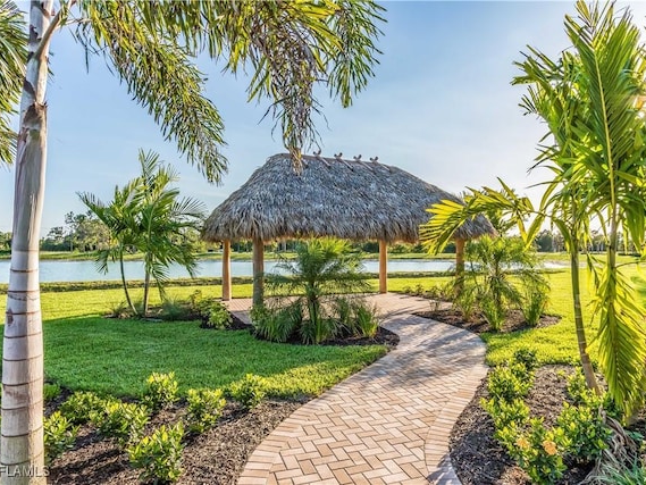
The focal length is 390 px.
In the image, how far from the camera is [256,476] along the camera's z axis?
111 inches

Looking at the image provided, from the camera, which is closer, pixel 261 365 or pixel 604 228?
pixel 604 228

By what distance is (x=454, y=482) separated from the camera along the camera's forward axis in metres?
2.74

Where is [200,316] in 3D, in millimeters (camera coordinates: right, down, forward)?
(-2973, 1795, 9643)

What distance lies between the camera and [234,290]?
620 inches

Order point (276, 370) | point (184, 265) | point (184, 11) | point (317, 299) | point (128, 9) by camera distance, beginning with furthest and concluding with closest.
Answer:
1. point (184, 265)
2. point (317, 299)
3. point (276, 370)
4. point (128, 9)
5. point (184, 11)

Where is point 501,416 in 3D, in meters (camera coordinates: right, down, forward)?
(1.47, 1.43, 3.19)

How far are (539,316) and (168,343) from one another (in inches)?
300

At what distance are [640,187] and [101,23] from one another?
3.97 metres

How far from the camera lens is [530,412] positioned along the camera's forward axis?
3.70 metres

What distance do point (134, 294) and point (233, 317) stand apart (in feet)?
21.6

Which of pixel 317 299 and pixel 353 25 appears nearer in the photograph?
pixel 353 25

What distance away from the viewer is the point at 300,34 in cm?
280

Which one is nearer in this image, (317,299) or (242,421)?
(242,421)

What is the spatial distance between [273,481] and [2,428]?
66.0 inches

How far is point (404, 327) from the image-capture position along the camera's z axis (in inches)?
324

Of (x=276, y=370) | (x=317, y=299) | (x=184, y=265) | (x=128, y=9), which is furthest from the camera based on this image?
(x=184, y=265)

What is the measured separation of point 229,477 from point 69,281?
17427mm

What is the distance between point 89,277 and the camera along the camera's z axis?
19134 mm

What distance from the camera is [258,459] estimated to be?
3.06 m

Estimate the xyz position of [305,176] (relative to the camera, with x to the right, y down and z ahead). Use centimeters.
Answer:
(-49, -191, 1141)

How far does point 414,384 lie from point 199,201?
23.8ft

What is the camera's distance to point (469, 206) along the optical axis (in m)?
3.75
